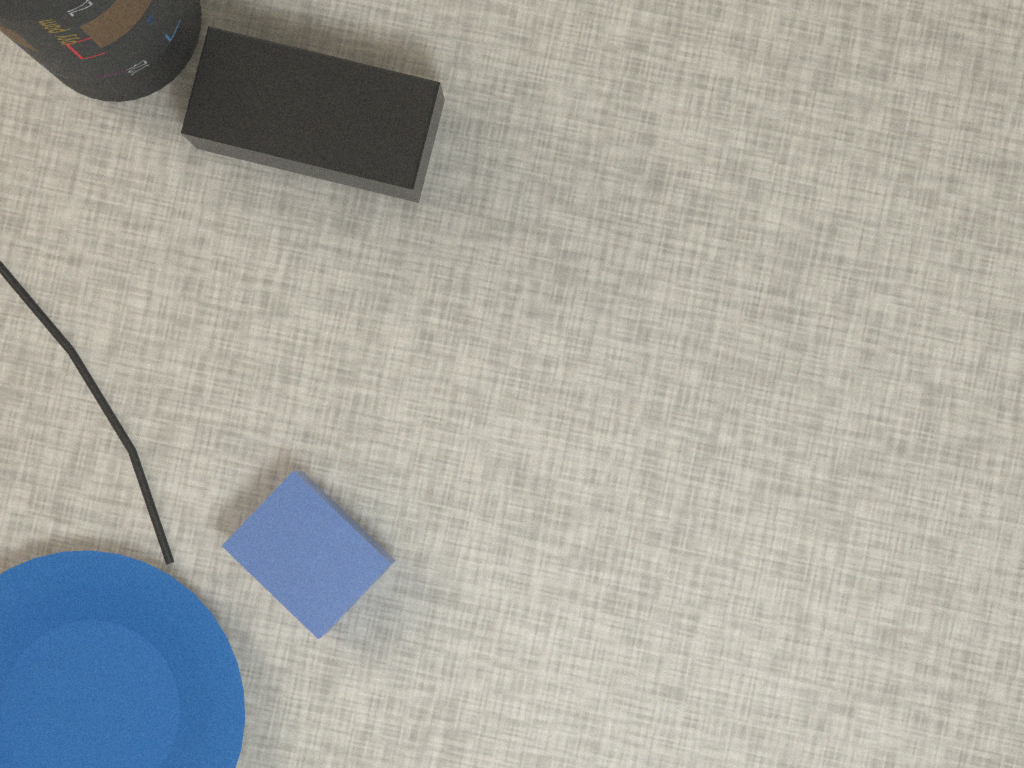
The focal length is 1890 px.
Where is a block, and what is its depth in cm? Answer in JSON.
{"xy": [308, 553], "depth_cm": 80.3}
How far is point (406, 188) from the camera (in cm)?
80.3
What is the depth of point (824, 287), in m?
0.84
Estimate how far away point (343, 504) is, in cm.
83.5
